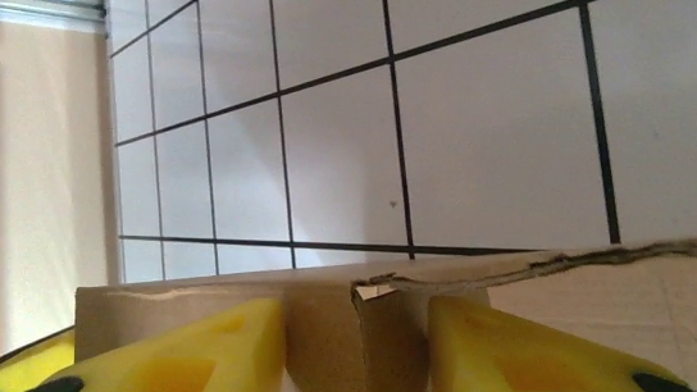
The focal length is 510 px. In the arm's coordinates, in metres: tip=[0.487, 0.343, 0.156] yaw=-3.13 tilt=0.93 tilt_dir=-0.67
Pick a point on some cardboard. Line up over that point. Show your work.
Cardboard: at (669, 302)
Where the gripper would land: (354, 325)
Error right in the image ≈ 0.014 m
Error up in the image ≈ -0.019 m (measured parallel to the ground, though from here the point appears above the landing spot)
Image right, in the arm's axes = (cos(yaw), sin(yaw)) = (cos(-3.13), sin(-3.13)) = (-1.000, -0.012)
Image up, in the arm's axes = (-sin(yaw), cos(yaw)) = (0.012, -1.000)
Move = error right · image right + error up · image up = 0.014 · (-1.000, -0.012) + (-0.019) · (0.012, -1.000) = (-0.014, 0.019) m
Goal = tip + move = (0.487, 0.343) + (-0.014, 0.019) = (0.473, 0.362) m
Length of the move = √((-0.014)² + 0.019²) = 0.024 m
Lined up before moving (within 0.02 m)? 0.024 ≥ 0.02, so no
